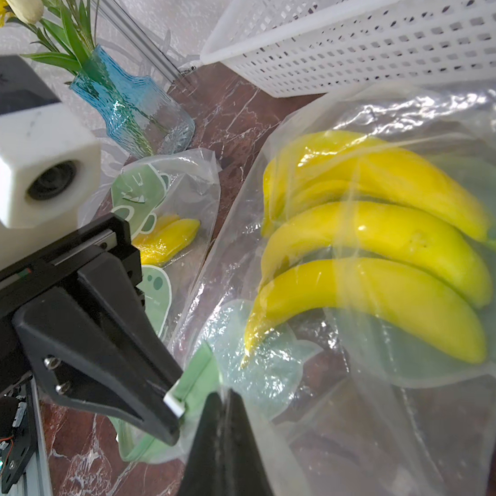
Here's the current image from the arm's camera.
vertical offset, wrist-cam image, gripper line to the banana seen at (391, 231)
[cm] Answer in a sentence.
The gripper-frame vertical offset from the gripper line to the banana seen at (391, 231) comes out to 1.1 cm up.
Align with the white basket seen at (322, 25): left or right? Answer in a sentence.
Aligning the TCP with the white basket seen at (322, 25) requires a shift to the right.
Vertically, in the gripper's view, how far is the white basket seen at (322, 25) from the jaws' center line? [cm] Answer in a sentence.
The TCP, moving up or down in the tool frame to center on the white basket seen at (322, 25), needs to go 11.4 cm up.
How much reach is still needed along the approach axis to get level with the banana seen at (391, 231)? [cm] Answer in a sentence.
Along where the gripper points, the separation between its tips and the banana seen at (391, 231) is 9.3 cm.
sideways offset the banana seen at (391, 231) vs gripper
[cm] Answer in a sentence.
The side offset from the fingertips to the banana seen at (391, 231) works out to 9.6 cm to the right.
How much more must the gripper move forward for its fingers to be level with the white basket seen at (322, 25)? [cm] Answer in a sentence.
The gripper's remaining advance to be level with the white basket seen at (322, 25) is 18.7 cm.
